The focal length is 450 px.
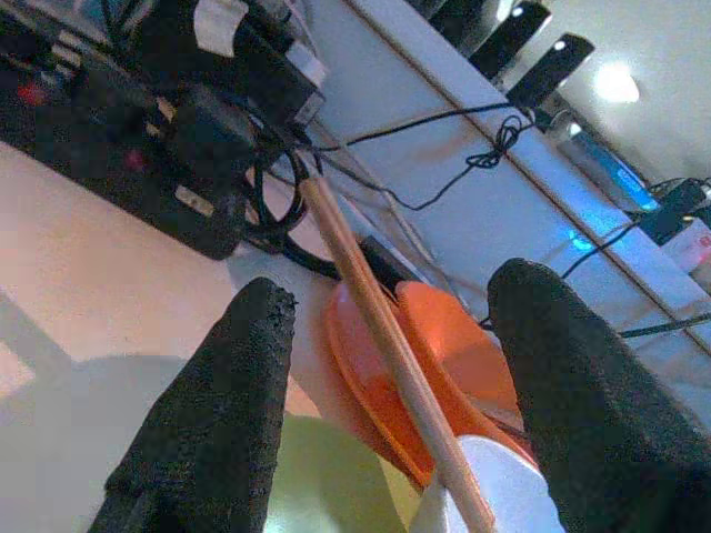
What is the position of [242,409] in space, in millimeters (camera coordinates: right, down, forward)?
(-17, 21, 67)

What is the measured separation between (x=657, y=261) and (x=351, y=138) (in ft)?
1.20

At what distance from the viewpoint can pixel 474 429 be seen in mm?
223

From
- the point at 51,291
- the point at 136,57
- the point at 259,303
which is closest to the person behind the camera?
the point at 259,303

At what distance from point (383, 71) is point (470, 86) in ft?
0.34

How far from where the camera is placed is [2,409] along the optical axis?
0.13m

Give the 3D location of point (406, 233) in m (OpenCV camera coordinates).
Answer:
(0.057, -0.041, 0.524)

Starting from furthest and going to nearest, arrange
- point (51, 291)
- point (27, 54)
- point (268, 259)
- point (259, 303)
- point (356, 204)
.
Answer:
point (356, 204) > point (268, 259) > point (27, 54) > point (51, 291) > point (259, 303)

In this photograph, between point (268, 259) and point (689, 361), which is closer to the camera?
point (268, 259)

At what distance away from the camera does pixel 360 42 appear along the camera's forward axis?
51.7 cm

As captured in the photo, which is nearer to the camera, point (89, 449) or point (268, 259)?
point (89, 449)

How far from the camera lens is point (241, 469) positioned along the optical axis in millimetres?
64

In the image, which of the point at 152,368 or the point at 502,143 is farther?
the point at 502,143

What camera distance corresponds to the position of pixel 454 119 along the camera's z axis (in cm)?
50.6

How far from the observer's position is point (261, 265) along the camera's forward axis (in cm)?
33.1

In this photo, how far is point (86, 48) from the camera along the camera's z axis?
1.249ft

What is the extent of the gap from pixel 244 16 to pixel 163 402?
437 millimetres

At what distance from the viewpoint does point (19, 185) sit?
206 mm

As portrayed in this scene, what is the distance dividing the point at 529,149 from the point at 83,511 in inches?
19.18

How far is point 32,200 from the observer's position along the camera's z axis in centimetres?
20.6

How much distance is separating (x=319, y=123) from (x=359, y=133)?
50 millimetres

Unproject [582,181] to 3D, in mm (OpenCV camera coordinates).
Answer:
(241, -94, 475)

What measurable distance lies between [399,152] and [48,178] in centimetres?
37.6
